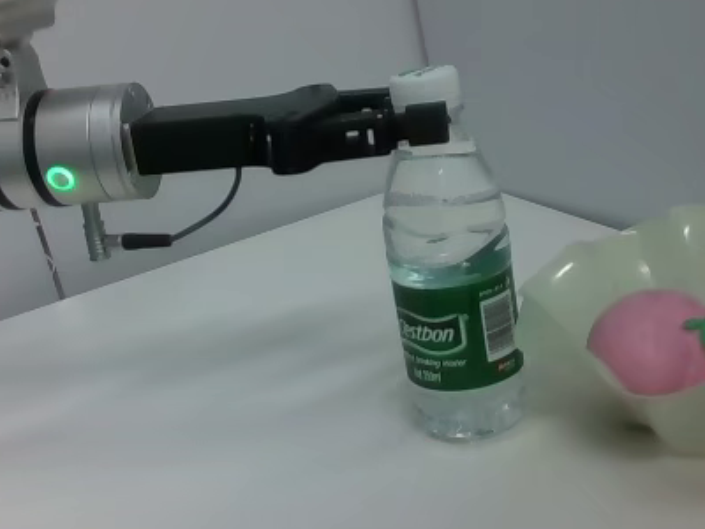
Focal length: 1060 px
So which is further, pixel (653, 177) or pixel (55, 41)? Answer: pixel (55, 41)
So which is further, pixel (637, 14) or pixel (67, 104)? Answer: pixel (637, 14)
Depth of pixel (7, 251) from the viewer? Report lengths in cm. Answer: 88.0
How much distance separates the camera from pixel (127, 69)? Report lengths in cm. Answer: 87.1
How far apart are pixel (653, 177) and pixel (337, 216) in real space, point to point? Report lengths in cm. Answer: 30.4
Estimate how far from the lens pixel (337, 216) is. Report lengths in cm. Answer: 93.7
